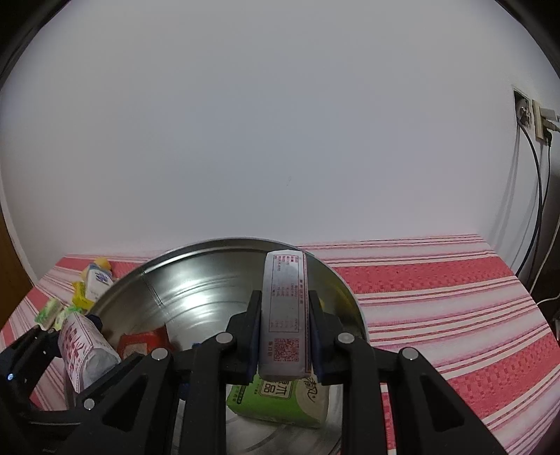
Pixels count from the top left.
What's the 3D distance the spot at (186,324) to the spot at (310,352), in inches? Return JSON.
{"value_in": 7.8}
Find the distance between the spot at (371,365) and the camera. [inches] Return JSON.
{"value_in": 2.3}
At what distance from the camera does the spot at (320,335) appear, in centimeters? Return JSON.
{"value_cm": 8.0}
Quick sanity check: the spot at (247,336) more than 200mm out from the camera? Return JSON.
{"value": false}
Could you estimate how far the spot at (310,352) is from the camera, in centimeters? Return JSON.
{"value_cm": 8.5}
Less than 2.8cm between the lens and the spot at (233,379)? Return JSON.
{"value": false}
